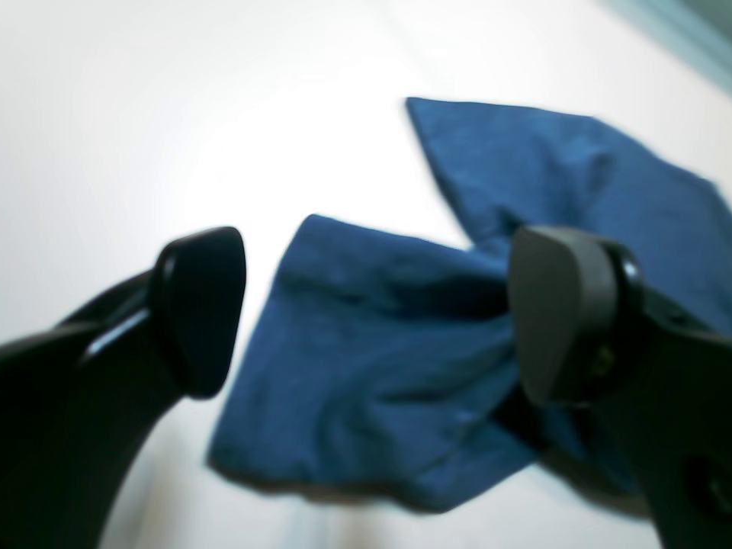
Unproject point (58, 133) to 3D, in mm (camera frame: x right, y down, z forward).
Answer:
(-163, -75, 226)

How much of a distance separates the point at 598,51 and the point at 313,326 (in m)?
0.429

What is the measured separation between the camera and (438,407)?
22.5cm

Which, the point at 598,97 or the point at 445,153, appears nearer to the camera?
the point at 445,153

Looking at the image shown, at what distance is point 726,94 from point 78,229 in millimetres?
680

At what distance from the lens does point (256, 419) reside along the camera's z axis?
202mm

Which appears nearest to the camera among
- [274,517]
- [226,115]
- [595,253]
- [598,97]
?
[595,253]

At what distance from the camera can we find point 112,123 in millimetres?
237

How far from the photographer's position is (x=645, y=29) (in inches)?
18.94

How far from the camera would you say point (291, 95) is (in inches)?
11.06

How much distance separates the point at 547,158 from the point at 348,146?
161mm

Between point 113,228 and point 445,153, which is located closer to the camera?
point 113,228

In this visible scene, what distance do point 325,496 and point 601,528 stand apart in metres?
0.169

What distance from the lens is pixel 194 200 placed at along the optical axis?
0.770 ft

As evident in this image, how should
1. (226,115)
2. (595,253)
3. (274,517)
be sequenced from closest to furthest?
(595,253) < (274,517) < (226,115)

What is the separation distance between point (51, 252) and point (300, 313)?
12.2 centimetres

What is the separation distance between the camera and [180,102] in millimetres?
254

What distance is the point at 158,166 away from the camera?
235mm

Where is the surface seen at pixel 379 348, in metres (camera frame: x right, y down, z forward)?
(0.008, 0.041, 0.231)

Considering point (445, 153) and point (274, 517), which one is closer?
point (274, 517)

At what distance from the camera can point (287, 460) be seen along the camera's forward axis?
0.198 meters

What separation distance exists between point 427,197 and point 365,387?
0.453 ft

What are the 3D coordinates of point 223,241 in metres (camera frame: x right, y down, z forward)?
(-0.031, -0.007, 0.091)
